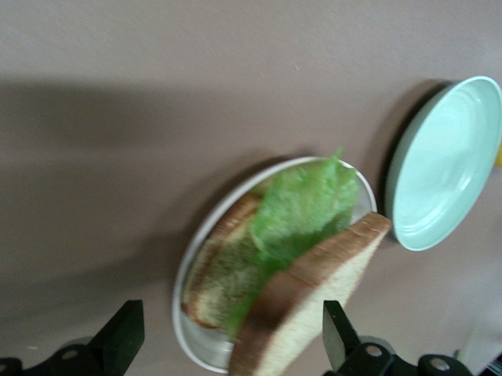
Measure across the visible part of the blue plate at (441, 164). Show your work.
Actual span: about 19.3 cm
Edges: (401, 244), (485, 77)
Span in the image = sqrt((485 - 401)^2 + (244 - 77)^2) = 187 px
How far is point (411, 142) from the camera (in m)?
0.28
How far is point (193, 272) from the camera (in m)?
0.20
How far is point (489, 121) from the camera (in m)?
0.36
